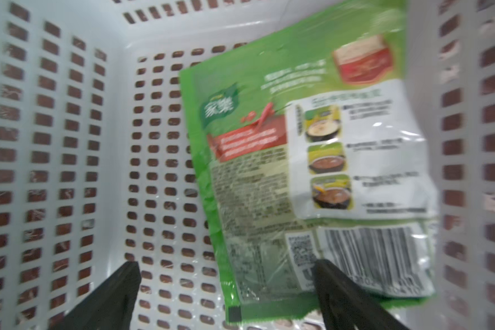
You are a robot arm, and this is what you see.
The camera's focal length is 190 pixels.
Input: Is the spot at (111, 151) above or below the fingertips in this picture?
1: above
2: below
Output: 1
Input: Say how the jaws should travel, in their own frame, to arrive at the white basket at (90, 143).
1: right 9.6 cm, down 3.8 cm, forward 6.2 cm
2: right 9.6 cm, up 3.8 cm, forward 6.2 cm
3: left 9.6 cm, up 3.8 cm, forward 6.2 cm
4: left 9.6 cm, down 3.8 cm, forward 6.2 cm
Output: 3
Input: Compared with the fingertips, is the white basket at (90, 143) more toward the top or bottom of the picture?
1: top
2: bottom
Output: 1
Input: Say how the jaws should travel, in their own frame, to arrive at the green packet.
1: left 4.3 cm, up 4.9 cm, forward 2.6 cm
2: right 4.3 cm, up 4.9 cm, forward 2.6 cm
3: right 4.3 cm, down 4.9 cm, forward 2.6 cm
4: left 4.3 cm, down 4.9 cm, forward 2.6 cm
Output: 2
